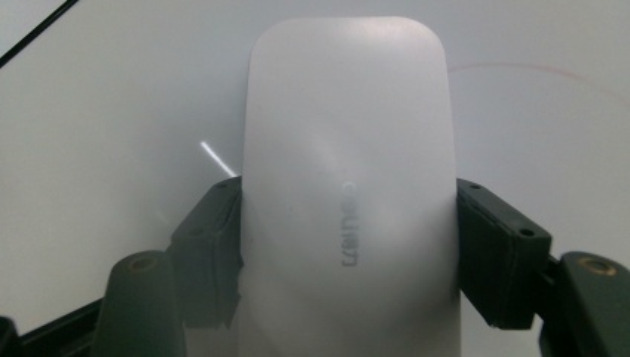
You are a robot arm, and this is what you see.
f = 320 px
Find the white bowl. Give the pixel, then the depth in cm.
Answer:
There isn't a white bowl in this view.
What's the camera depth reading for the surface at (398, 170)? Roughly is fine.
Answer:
About 9cm
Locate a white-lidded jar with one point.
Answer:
This image doesn't seem to have a white-lidded jar in it.
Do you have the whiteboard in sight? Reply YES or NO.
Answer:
YES
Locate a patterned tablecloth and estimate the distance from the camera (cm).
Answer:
I can't see the patterned tablecloth here.
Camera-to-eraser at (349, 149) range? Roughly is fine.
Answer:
About 9cm
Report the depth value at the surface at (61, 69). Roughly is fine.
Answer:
About 15cm
